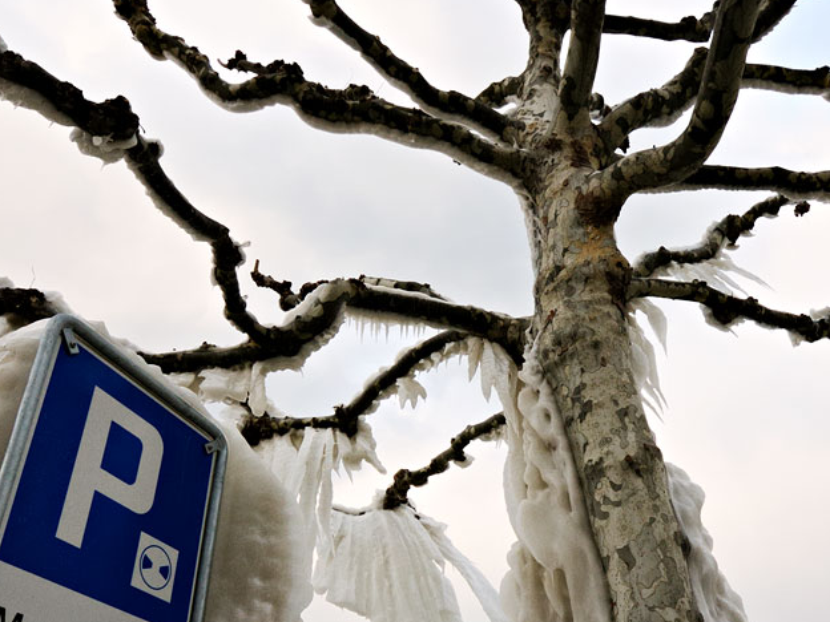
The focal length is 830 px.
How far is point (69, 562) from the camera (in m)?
1.40
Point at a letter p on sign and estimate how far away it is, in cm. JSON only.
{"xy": [101, 476], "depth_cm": 153.3}
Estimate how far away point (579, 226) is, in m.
2.26
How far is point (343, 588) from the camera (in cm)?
379.9
